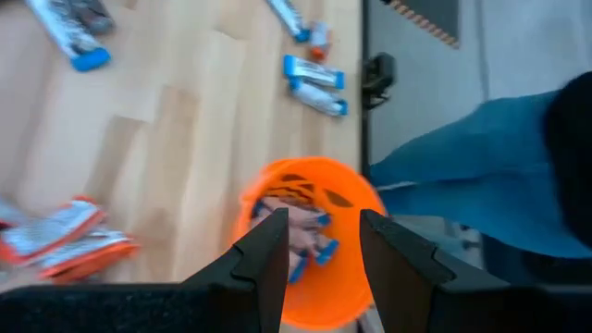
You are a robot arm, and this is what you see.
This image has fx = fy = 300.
**From the wrist camera view, how far is the orange basket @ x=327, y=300 from the fingertips in inches? Roughly is fine.**
about 8 inches

